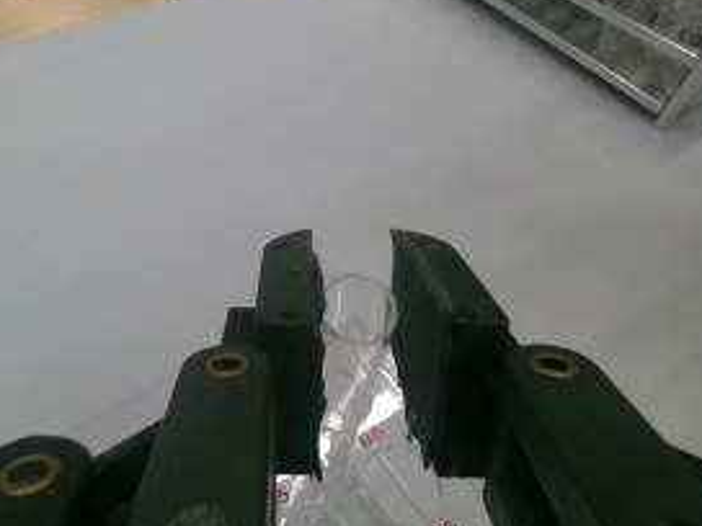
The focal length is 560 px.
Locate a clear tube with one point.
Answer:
(360, 308)

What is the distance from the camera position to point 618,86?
1.104 feet

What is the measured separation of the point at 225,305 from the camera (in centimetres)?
22.4

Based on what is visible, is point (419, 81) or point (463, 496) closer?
point (463, 496)

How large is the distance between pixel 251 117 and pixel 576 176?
171 mm

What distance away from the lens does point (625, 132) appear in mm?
326

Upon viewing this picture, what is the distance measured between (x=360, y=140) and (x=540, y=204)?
0.095m

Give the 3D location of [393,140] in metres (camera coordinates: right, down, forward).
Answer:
(0.022, -0.064, 0.299)

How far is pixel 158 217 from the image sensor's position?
0.247m

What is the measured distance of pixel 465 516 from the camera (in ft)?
0.612

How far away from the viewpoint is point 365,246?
0.252m

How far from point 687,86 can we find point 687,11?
1.45 inches

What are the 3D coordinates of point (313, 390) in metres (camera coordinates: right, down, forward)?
(-0.006, 0.019, 0.082)

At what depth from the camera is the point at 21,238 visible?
22.9 cm

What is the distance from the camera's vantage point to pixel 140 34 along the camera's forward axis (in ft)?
1.080

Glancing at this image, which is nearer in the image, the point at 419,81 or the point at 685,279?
the point at 685,279

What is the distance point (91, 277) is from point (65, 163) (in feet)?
0.235

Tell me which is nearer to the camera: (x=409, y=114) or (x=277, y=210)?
(x=277, y=210)
